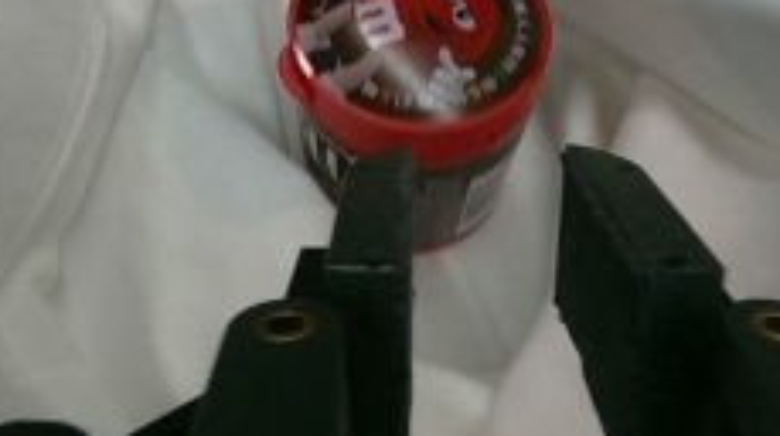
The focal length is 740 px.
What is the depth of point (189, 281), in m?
0.180
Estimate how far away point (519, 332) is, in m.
0.217
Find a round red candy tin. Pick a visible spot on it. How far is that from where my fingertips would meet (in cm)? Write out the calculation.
Where the fingertips would meet: at (482, 216), depth ≈ 11.2 cm
Round red candy tin: at (417, 49), depth ≈ 17.1 cm
Ahead = object depth - fingertip depth = 17.1 - 11.2 = 5.9 cm
Right of the fingertips ≈ -1.0 cm
Down from the fingertips ≈ -3.4 cm
Straight-line distance = √(ahead² + right² + down²) = √(5.9² + (-1.0)² + (-3.4)²) = 6.9 cm
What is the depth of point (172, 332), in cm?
17.7
